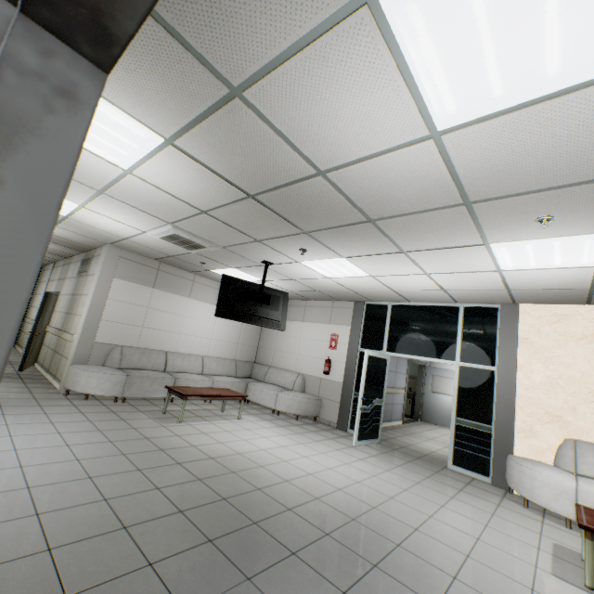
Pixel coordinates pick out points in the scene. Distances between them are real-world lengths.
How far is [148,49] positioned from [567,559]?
19.6ft

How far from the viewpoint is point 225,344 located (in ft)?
29.9

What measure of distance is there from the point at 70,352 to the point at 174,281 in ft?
8.96

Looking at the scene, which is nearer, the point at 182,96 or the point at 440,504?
the point at 182,96

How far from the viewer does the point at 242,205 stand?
368cm

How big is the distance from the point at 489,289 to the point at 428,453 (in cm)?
394

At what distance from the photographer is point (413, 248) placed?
402 cm

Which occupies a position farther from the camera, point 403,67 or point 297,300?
point 297,300

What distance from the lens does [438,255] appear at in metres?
4.12

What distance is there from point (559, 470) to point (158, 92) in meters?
6.77

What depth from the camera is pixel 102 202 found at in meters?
4.39

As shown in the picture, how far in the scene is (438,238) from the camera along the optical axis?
3.63m

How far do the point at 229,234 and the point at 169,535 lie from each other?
375 cm

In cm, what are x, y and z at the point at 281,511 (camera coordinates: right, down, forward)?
(-16, 226, 312)

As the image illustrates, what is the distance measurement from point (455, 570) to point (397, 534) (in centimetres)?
57

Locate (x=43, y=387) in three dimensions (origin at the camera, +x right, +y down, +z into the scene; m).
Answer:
(-5.40, 1.92, 6.31)

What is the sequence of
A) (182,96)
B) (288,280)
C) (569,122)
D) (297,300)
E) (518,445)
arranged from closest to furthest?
(569,122), (182,96), (518,445), (288,280), (297,300)

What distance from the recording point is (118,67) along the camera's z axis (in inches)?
78.8

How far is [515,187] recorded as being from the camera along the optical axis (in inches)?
97.2

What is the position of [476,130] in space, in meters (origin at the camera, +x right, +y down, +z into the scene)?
(1.20, -1.12, 1.99)

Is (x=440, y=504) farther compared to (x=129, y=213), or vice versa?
(x=129, y=213)

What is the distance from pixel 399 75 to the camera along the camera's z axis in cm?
172

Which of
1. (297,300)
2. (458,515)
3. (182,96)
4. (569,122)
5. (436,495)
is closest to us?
(569,122)
